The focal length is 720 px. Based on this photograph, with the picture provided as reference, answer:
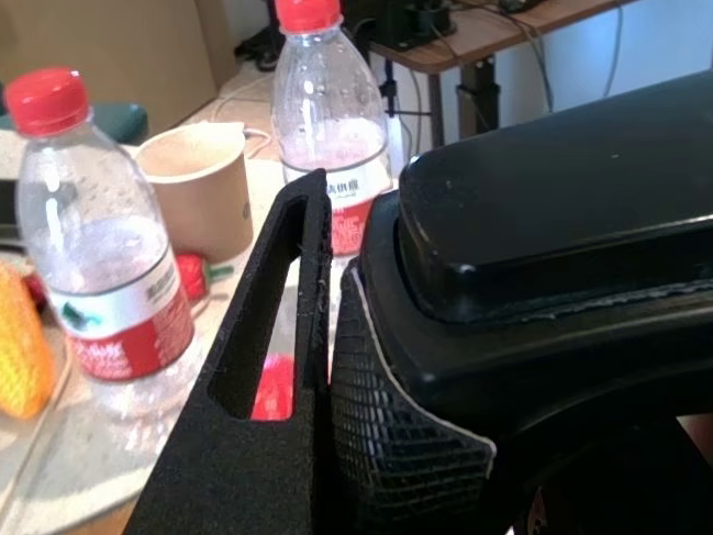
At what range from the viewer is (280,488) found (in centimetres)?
7.5

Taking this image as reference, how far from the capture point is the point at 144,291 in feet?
1.110

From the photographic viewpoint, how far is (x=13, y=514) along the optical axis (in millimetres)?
373

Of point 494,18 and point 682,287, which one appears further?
point 494,18

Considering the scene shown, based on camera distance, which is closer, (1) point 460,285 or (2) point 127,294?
(1) point 460,285

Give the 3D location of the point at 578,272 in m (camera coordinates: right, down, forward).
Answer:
(0.020, 0.000, 0.066)

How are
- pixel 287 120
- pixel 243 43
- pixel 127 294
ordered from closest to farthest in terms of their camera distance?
pixel 127 294 → pixel 287 120 → pixel 243 43

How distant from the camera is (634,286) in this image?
66 mm

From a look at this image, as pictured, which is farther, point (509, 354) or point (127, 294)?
point (127, 294)

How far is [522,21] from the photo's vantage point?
1044mm

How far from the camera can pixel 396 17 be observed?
0.996 m

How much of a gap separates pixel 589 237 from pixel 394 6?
991 mm

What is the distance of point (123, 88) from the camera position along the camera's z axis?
254.3 centimetres

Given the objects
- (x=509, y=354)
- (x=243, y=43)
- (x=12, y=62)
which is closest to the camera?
(x=509, y=354)

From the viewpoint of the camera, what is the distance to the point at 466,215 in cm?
7.3

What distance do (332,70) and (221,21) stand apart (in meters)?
2.739

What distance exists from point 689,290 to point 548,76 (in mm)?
1826

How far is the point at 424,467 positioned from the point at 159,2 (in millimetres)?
2821

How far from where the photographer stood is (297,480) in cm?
7.6

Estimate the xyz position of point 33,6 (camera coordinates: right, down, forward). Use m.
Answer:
(-1.001, -0.811, 2.155)

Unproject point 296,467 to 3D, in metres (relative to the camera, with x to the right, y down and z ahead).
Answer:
(-0.006, 0.021, 0.077)

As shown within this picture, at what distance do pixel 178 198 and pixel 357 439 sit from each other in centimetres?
41.7
